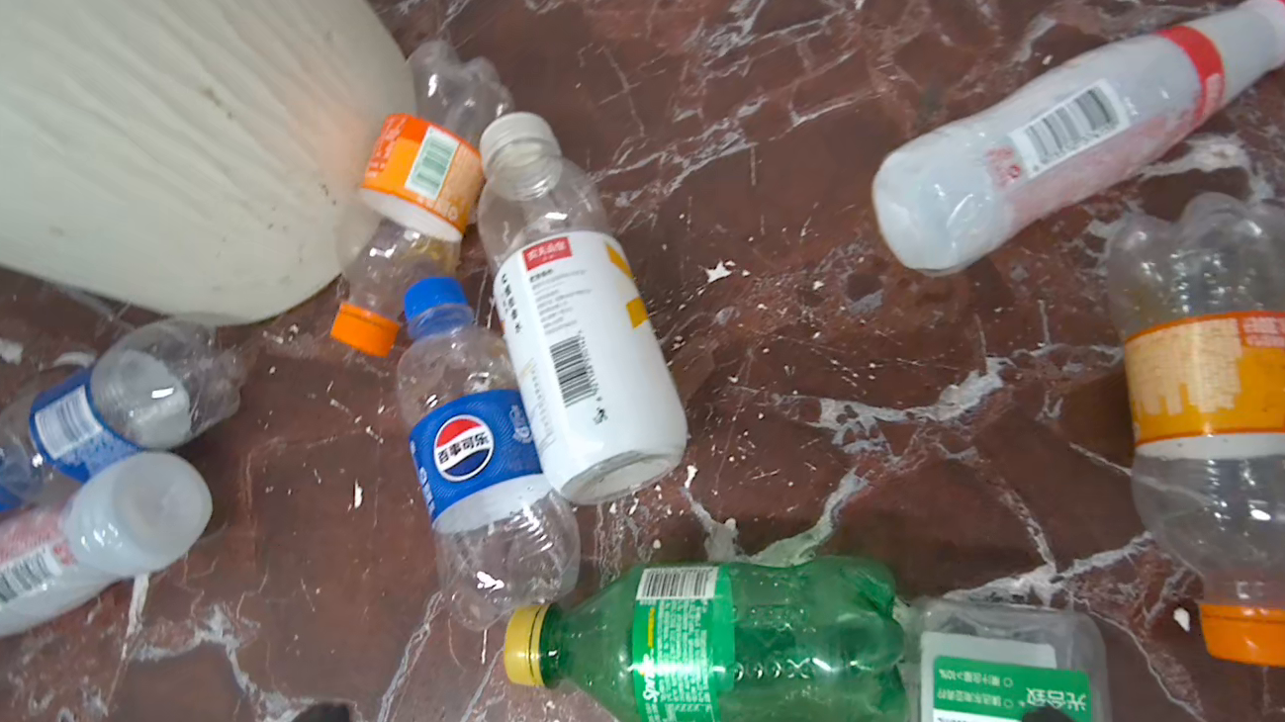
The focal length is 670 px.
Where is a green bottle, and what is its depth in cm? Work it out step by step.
Position in the image: (735, 646)
Edges: (504, 648), (907, 648)
Size in pixels = 907 − 504 = 403 px
Actual size ≈ 16.1 cm
Distance = focal length × actual size ÷ size in pixels = 670 × 16.1 ÷ 403 = 26.8 cm
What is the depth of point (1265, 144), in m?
0.31
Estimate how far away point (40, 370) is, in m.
0.44
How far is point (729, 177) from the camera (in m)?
0.36
